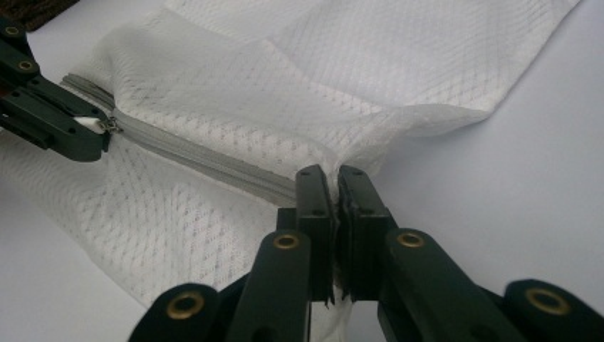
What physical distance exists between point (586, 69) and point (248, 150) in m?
0.203

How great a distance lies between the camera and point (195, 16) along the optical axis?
27.4cm

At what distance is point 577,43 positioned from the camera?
0.192 m

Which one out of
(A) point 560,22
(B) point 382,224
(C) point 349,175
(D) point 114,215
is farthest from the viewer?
(A) point 560,22

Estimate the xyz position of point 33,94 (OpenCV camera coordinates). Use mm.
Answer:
(-127, -36, 146)

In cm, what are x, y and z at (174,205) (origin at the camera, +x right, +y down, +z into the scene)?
(-6.8, 1.9, 16.7)

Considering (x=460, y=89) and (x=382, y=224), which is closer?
(x=382, y=224)

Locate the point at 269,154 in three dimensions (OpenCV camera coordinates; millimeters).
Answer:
(-14, -7, 141)

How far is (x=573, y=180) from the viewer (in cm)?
15.2

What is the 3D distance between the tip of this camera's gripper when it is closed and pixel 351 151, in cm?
3.6

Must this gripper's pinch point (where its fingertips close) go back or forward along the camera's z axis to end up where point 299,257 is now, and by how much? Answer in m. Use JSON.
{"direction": "back", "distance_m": 0.048}

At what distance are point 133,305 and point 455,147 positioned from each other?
188 millimetres

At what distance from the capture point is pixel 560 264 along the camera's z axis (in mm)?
135

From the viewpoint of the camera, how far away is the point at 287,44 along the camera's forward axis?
0.763 ft

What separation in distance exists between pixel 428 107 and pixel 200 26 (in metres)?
0.204

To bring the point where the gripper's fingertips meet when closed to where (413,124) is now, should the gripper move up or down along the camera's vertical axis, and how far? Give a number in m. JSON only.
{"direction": "up", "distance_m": 0.031}

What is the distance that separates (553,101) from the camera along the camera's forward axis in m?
0.175

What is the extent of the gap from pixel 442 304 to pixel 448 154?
0.445 feet

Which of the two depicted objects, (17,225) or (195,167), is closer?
(195,167)

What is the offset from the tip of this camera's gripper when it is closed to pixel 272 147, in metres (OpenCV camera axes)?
(-0.022, -0.017, 0.028)

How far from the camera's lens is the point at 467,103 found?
180 millimetres

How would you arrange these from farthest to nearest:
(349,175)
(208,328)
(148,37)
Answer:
(148,37) > (349,175) > (208,328)

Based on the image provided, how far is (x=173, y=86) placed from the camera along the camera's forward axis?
0.213 metres

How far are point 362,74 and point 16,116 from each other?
18.9 cm

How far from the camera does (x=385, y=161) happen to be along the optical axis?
0.567ft

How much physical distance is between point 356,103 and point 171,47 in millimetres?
163
